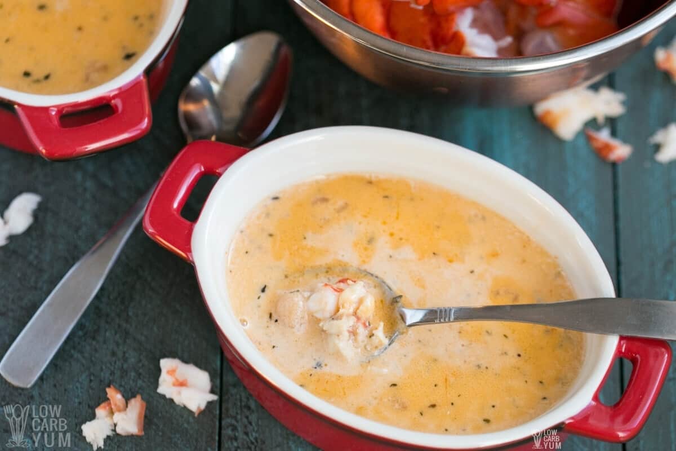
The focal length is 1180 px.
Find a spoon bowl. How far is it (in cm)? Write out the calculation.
Pixel: (238, 92)
Edge pixels: (188, 141), (287, 44)
Apparent span = √((287 − 188)² + (141 − 44)²) = 139 px
Actual span ≈ 6.5 cm
Distance = focal length × actual span / apparent span = 1180 × 6.5 / 139 = 55.2 cm
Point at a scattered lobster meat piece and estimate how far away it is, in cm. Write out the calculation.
Pixel: (578, 109)
Edge pixels: (537, 118), (624, 99)
Apparent span = √((624 − 537)² + (118 − 99)²) = 89 px
Actual span ≈ 4.3 cm
Distance = focal length × actual span / apparent span = 1180 × 4.3 / 89 = 57.0 cm
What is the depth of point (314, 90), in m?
0.58
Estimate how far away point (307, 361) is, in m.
0.47
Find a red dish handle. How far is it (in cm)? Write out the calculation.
Pixel: (92, 132)
Edge pixels: (28, 136), (149, 108)
Apparent span = √((149 − 28)² + (136 − 108)²) = 124 px
Actual span ≈ 5.1 cm
Distance = focal length × actual span / apparent span = 1180 × 5.1 / 124 = 48.5 cm
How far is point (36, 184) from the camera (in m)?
0.55
